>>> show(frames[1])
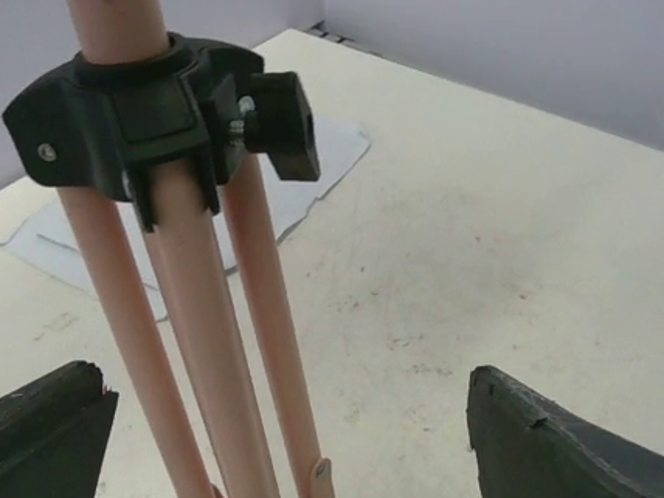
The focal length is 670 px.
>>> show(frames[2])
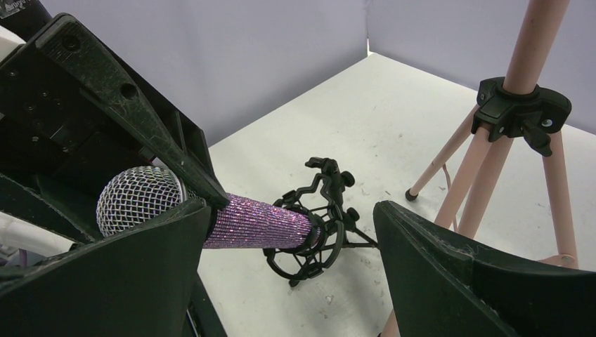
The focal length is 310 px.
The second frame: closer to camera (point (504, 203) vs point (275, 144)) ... Point (504, 203)
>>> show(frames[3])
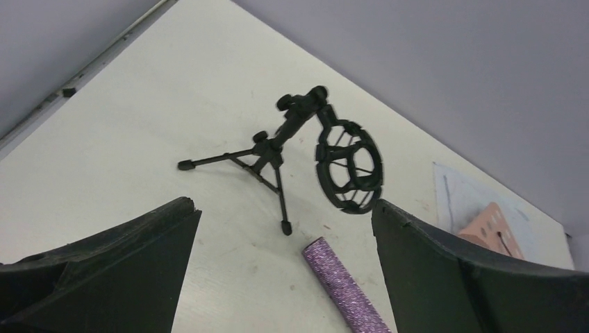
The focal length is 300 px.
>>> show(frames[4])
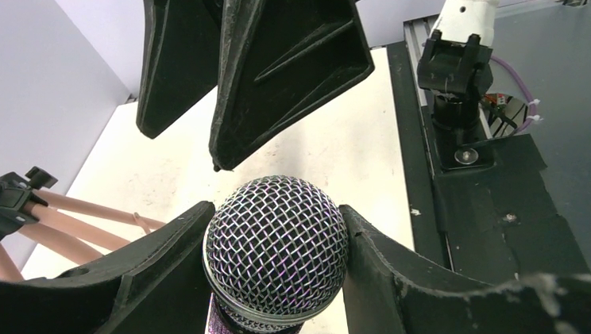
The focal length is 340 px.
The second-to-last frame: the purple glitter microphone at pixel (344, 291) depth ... 15 inches
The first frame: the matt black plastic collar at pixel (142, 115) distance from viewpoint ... 6 inches
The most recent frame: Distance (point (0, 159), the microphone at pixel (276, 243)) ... 30 inches
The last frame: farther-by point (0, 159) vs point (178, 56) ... 16 inches
